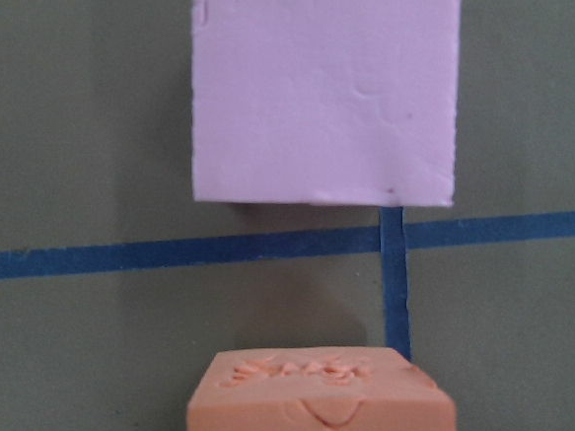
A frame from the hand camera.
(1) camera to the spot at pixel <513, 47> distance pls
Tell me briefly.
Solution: It's about 17 centimeters away.
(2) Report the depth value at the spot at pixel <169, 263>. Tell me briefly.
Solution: Roughly 16 centimeters from the viewpoint.
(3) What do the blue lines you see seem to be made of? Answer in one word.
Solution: tape
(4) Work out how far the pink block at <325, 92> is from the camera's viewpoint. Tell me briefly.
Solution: Approximately 11 centimeters.
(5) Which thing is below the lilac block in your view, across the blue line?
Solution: the orange block
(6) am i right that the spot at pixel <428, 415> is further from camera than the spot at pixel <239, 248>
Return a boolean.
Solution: false
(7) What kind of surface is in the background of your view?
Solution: a plain grey surface
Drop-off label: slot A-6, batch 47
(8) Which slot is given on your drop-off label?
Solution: slot A-6
